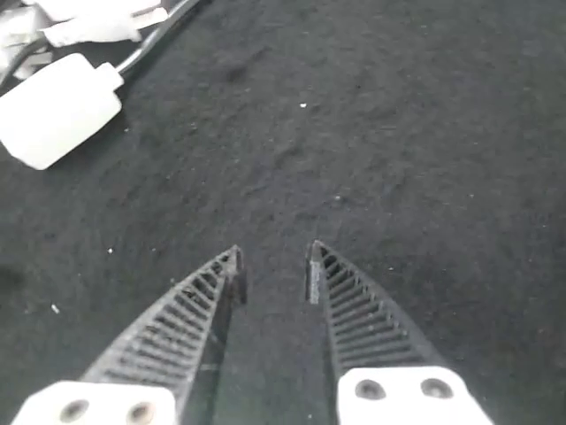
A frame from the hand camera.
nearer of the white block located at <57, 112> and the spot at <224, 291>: the spot at <224, 291>
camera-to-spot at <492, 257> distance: 168 millimetres
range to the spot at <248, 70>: 190 millimetres
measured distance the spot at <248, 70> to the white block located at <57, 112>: 87 millimetres
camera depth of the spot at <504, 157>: 175 millimetres
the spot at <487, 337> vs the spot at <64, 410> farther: the spot at <487, 337>
